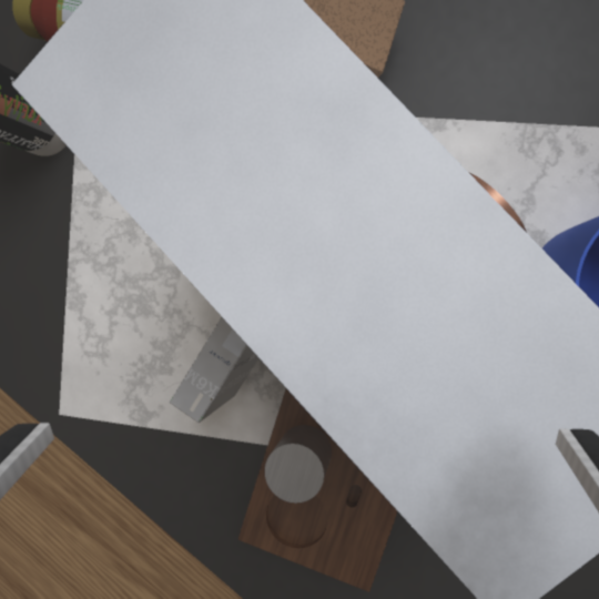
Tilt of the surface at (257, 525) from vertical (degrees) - 90 degrees
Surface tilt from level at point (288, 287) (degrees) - 0 degrees
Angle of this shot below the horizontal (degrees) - 78 degrees
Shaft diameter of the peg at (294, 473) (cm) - 3.8 cm
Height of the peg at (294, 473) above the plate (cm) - 3.5 cm
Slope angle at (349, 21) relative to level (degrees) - 20 degrees
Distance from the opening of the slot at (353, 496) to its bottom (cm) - 0.7 cm
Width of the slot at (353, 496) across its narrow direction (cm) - 0.8 cm
